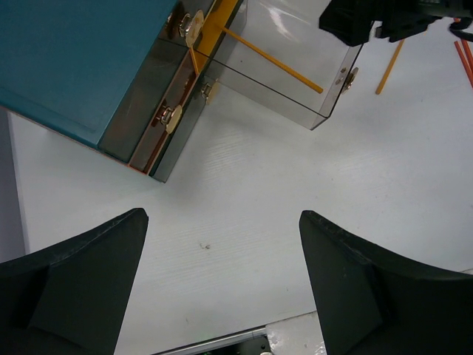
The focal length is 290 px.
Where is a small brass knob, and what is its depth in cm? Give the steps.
Location: (191, 25)
Endpoints: (180, 22), (200, 30)
Apparent size = sqrt((200 - 180)^2 + (30 - 22)^2) = 22 px
Physical size ≈ 2.4 cm
Depth = focal length * physical size / apparent size = 290 * 2.4 / 22 = 31.6 cm
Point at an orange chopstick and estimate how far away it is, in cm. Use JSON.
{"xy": [457, 44], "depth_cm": 50.6}
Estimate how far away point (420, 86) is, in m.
0.50
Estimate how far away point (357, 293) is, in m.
0.08
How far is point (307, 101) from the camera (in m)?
0.50
